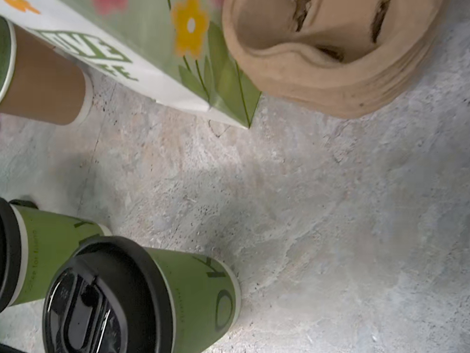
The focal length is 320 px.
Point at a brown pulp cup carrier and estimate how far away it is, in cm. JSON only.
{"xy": [337, 27], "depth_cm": 19.0}
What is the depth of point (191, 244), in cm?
28.4
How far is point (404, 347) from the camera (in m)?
0.197
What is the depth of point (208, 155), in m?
0.281
